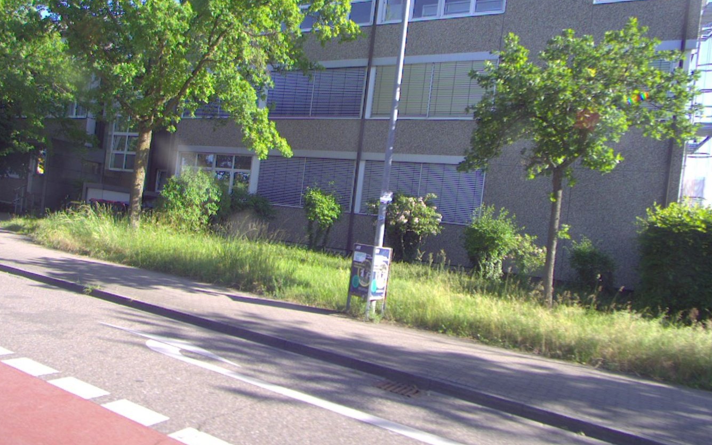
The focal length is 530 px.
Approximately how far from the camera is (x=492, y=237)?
54.6ft

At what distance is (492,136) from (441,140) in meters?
10.4

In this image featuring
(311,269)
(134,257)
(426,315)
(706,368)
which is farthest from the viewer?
(311,269)

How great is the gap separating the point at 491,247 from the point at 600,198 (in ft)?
13.5

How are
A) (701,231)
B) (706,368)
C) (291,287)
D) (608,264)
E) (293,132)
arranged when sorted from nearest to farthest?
(706,368), (291,287), (701,231), (608,264), (293,132)

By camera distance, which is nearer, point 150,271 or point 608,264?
point 150,271

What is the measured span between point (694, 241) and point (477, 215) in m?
8.58

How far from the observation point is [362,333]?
8.09 meters

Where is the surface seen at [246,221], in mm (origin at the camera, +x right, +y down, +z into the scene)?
(-4466, -35, 21088)

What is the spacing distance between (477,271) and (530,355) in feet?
30.4

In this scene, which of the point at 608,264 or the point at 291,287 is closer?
the point at 291,287

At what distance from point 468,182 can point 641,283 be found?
707 cm

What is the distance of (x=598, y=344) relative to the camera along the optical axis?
822cm

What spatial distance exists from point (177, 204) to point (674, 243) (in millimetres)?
14008

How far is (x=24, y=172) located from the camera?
27995 mm

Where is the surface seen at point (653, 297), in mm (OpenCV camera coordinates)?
(6471, 1587, 12205)

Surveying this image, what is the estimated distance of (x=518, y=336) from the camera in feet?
28.5

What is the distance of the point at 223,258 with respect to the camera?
1189cm

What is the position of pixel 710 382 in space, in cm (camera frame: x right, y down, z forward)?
(471, 207, 751)

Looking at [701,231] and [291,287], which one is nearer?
[291,287]

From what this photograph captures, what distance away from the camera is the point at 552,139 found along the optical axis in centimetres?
1103

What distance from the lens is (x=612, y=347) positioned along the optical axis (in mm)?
8178

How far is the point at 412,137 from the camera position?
2091cm
